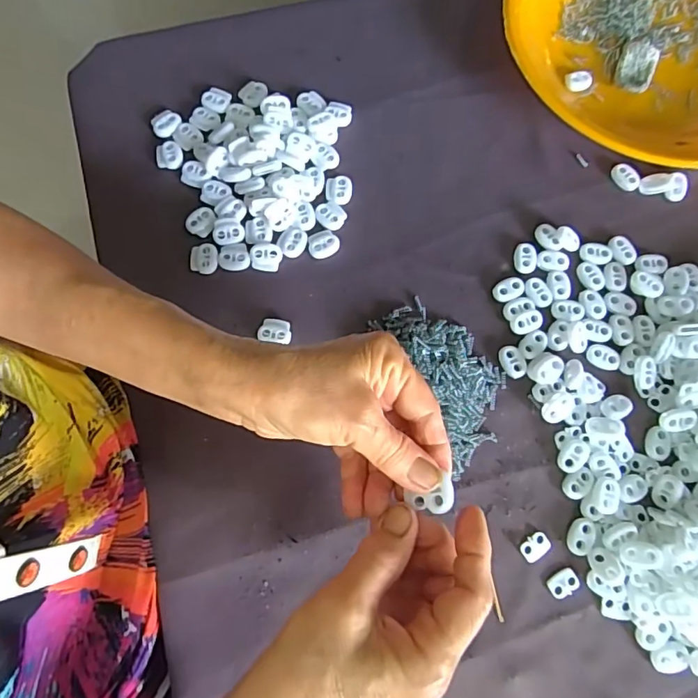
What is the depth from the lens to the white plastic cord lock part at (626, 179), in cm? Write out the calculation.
Opposite edges: (614, 165), (637, 188)
True size across the line of sight ≈ 2.4 cm
Size in the image = √((637 - 614)² + (188 - 165)²) = 33 px
Focal length ≈ 500 px
Distance from the camera = focal length · true size / size in the image = 500 · 2.4 / 33 = 36.4 cm
